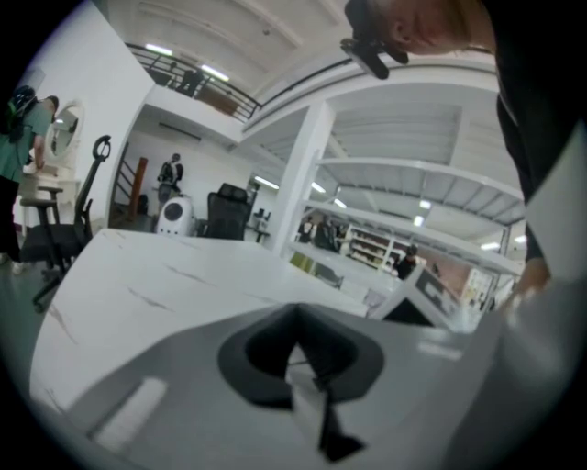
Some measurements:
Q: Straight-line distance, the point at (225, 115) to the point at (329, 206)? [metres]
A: They're about 3.39m apart.
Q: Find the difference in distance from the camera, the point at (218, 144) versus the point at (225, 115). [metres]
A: About 1.03m.
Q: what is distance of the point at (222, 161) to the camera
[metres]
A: Maybe 3.65m.
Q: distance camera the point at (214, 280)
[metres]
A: I'd estimate 0.31m.
